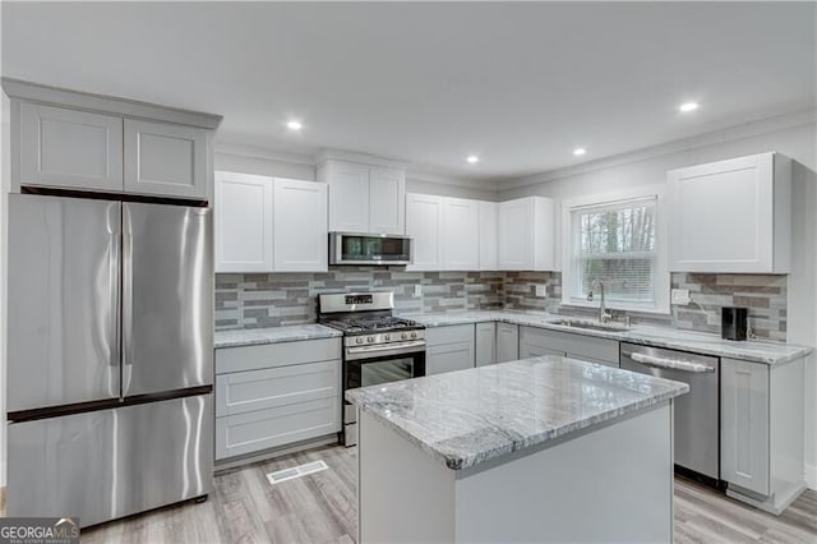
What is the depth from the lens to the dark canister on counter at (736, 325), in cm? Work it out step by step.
Opposite edges: (734, 306), (734, 340)
Real size across the line of sight: about 24.0 cm
Size in pixels = 340 - 306 = 34 px
Focal length: about 420 px
Depth = focal length * real size / size in pixels = 420 * 24.0 / 34 = 296.5 cm
